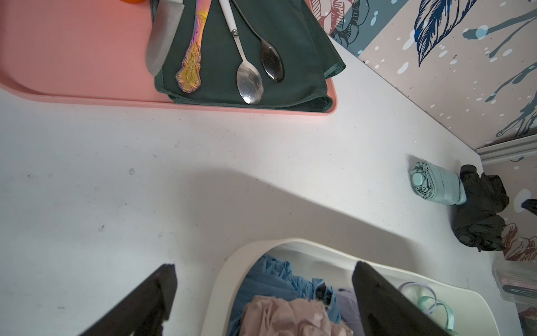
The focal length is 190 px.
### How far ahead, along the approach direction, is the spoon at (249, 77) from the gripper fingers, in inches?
Roughly 8.0 inches ahead of the tips.

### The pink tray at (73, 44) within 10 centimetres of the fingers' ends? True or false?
False

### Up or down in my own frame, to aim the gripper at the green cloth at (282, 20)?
Go up.

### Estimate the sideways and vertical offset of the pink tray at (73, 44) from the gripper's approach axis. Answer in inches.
Move the gripper 7.0 inches left and 4.0 inches up.

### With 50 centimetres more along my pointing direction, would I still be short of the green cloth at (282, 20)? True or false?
False

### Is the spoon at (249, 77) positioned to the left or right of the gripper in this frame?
I'd say left.

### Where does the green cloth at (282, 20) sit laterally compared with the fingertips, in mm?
Looks like 27 millimetres right.

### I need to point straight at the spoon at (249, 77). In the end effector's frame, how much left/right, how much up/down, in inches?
The in-plane displacement from the gripper axis to the spoon at (249, 77) amounts to 0.8 inches left and 2.8 inches up.

